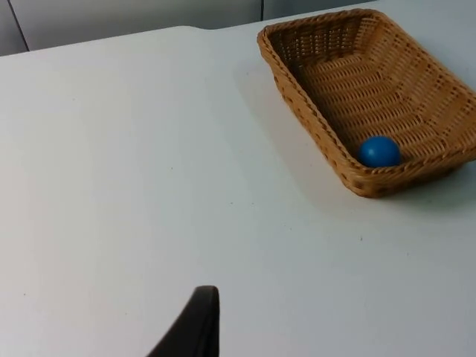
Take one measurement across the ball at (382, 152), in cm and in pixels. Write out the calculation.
Physical span ≈ 4.2 cm
Edges: (359, 152), (399, 152)
Span in the image = 399 − 359 = 40 px
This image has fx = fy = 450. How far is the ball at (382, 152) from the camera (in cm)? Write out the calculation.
Depth = focal length × physical span ÷ span in the image = 450 × 4.2 ÷ 40 = 47.2 cm
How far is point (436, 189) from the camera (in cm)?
50.6
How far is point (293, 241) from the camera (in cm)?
46.1
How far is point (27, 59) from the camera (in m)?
0.692
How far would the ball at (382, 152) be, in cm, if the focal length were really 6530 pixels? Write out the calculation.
Depth = focal length × physical span ÷ span in the image = 6530 × 4.2 ÷ 40 = 685.6 cm
